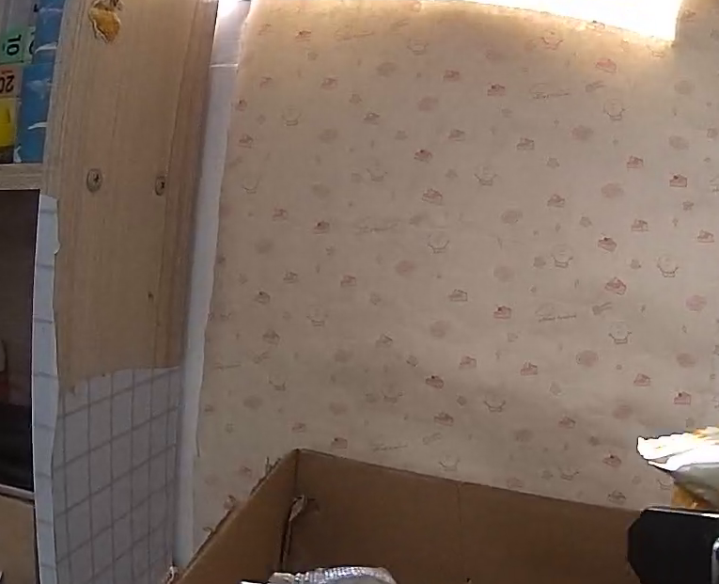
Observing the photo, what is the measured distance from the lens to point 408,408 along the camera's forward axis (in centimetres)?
39.3

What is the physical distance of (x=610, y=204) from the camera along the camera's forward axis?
362 mm

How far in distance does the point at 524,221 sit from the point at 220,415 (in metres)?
0.215

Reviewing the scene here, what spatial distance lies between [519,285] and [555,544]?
0.474 ft

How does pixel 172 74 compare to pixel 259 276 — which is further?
pixel 259 276

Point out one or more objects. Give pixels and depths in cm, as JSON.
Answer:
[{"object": "open brown cardboard box", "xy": [449, 540], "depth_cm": 36.8}]

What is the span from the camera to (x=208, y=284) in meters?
0.416

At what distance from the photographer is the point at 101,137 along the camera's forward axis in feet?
1.019

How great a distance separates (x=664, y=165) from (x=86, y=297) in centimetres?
30.5

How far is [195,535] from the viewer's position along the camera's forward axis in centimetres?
43.4

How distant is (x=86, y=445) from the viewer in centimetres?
32.8

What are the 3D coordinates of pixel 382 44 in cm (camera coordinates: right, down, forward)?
(1.4, -14.3, 38.4)

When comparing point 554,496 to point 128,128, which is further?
point 554,496

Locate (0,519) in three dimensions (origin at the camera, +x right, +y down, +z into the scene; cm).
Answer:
(-20.8, 12.3, 34.8)

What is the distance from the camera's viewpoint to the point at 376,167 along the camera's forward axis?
38.9 cm

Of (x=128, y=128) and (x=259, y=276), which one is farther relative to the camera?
(x=259, y=276)

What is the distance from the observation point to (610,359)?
36.4cm

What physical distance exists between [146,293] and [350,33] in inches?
7.37
